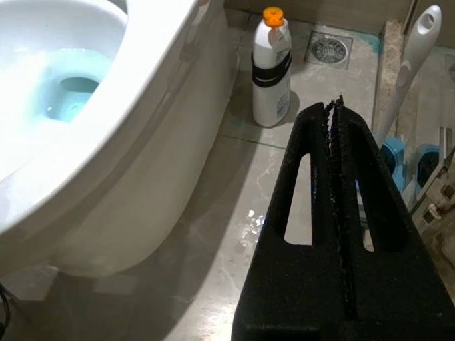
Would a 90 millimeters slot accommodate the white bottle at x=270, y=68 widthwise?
Yes
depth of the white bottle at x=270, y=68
73.0 centimeters
